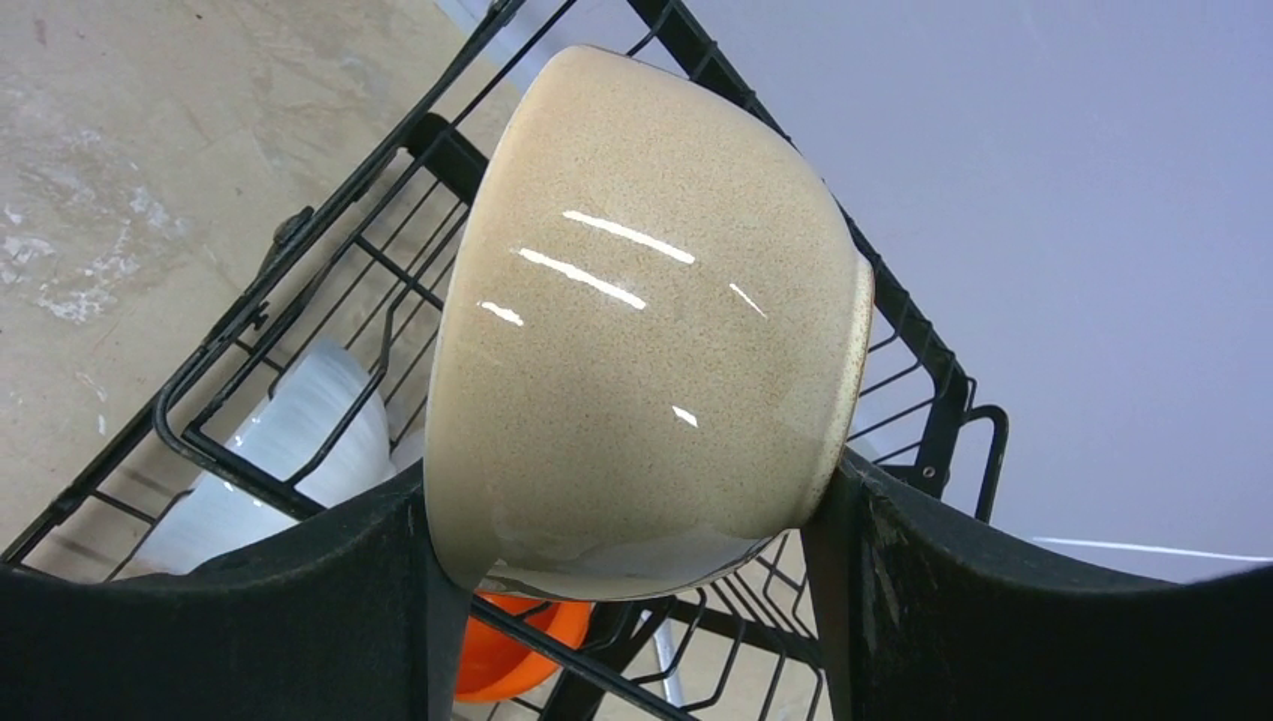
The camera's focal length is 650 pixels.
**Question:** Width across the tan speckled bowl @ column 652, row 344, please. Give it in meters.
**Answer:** Approximately 0.062 meters

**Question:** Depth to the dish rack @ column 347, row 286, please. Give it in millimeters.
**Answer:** Approximately 387 millimeters

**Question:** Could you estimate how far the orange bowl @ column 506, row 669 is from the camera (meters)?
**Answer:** Approximately 0.319 meters

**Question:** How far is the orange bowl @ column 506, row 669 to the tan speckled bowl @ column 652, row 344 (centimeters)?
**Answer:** Approximately 28.1 centimeters

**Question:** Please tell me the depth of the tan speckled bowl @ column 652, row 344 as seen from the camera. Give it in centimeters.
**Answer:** Approximately 9.2 centimeters

